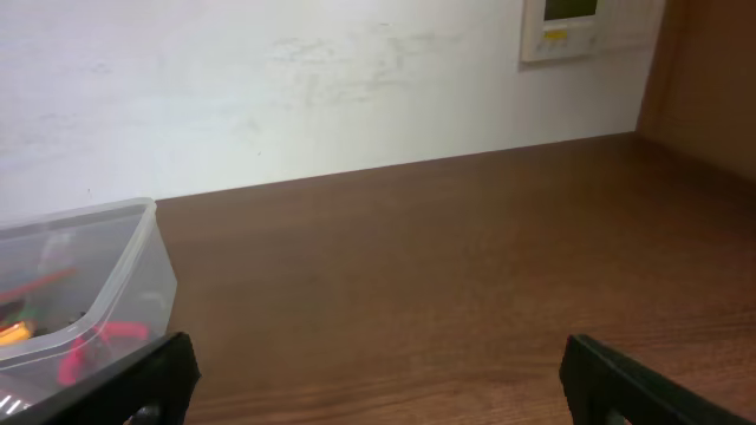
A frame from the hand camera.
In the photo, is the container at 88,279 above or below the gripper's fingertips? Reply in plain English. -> In the photo, the container at 88,279 is above the gripper's fingertips.
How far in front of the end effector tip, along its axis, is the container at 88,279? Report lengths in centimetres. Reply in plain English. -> About 24.6 centimeters, forward only.
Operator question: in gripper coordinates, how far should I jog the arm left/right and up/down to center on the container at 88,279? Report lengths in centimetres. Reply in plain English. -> It's 29.1 centimeters to the left and 15.1 centimeters down in the gripper's frame.
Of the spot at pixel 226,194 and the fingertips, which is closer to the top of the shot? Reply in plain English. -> The spot at pixel 226,194 is closer to the top edge than the fingertips.
